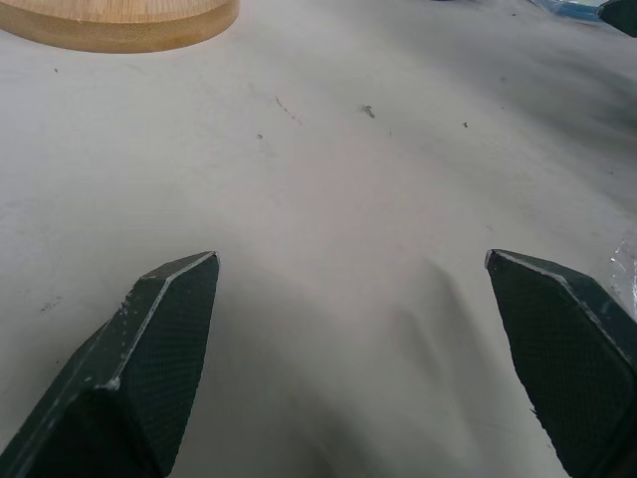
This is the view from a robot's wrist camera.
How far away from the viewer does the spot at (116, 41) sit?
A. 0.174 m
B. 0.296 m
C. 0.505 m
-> A
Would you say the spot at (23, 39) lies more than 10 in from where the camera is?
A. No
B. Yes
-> A
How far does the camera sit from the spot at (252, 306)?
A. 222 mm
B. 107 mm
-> B
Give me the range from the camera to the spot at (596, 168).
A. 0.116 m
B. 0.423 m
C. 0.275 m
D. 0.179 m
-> D
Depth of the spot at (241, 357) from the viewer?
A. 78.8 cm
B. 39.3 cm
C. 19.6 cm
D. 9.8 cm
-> D
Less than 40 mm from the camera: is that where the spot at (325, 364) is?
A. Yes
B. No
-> B
